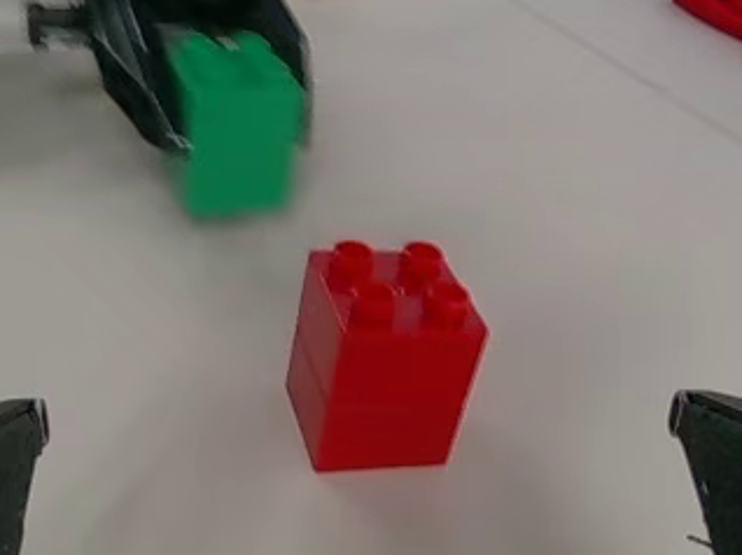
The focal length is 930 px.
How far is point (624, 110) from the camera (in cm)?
42.5
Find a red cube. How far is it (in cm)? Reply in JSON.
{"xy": [383, 357], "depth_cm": 18.6}
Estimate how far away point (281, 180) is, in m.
0.280
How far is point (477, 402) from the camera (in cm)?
23.0
